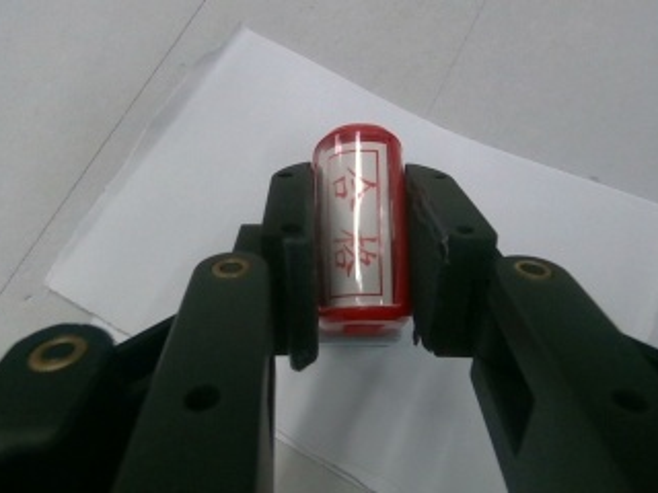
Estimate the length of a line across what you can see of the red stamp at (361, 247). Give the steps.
True size ~ 5.1 cm
Edge pixels: (355, 124), (366, 333)
Apparent size = sqrt((366 - 355)**2 + (333 - 124)**2) = 209 px
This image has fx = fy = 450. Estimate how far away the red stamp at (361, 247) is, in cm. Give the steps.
Distance from the camera = focal length * true size / apparent size = 450 * 5.1 / 209 = 11.0 cm
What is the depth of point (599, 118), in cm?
14.7
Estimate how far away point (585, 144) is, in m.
0.144
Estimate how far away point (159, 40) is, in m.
0.158
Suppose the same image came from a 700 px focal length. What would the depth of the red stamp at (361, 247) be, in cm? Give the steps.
Distance from the camera = focal length * true size / apparent size = 700 * 5.1 / 209 = 17.1 cm
